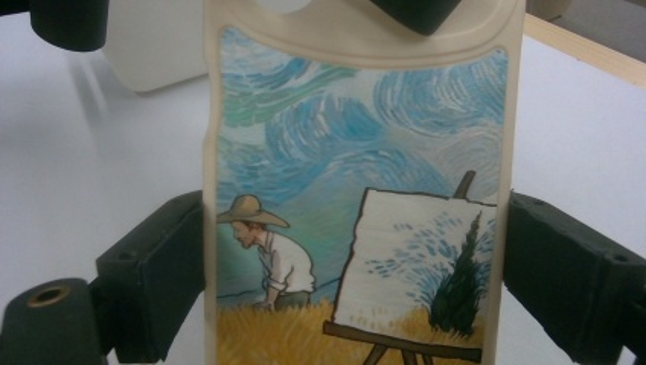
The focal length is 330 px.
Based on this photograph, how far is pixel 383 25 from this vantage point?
73 millimetres

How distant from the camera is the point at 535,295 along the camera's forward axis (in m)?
0.08

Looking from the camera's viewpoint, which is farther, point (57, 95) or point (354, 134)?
point (57, 95)

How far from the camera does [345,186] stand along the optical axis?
75 mm

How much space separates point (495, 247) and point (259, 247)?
0.06 m

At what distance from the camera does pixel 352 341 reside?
79 millimetres

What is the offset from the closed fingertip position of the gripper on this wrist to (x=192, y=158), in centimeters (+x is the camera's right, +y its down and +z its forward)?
(-10.1, -2.3, 12.3)

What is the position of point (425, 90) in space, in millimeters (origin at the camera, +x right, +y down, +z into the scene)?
(23, -21, 74)

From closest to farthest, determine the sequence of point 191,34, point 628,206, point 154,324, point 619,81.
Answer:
point 154,324 → point 628,206 → point 191,34 → point 619,81

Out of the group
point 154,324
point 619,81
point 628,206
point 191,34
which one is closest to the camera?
point 154,324

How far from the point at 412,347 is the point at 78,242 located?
203 millimetres

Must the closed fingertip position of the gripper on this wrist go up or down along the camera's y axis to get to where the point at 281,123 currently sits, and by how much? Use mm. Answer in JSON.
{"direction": "up", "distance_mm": 20}

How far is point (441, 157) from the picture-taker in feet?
0.25

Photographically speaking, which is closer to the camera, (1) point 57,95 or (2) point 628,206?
(2) point 628,206

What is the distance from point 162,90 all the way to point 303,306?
0.27m

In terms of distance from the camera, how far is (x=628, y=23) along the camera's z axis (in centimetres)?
175.3

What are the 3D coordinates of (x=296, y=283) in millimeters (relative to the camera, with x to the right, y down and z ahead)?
(-6, 24, 78)

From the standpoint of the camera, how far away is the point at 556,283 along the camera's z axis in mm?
70

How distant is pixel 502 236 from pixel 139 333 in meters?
0.08

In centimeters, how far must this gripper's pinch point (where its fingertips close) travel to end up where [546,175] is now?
18.1

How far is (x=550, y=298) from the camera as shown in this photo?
7.2cm

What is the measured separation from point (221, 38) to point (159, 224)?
0.04 meters

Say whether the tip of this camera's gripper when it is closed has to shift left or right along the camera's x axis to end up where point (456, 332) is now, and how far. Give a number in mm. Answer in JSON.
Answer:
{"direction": "right", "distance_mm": 22}

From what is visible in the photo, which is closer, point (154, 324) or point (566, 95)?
point (154, 324)

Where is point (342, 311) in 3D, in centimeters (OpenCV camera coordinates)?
(0.5, 3.0, 7.8)

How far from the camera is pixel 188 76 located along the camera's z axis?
0.29 m
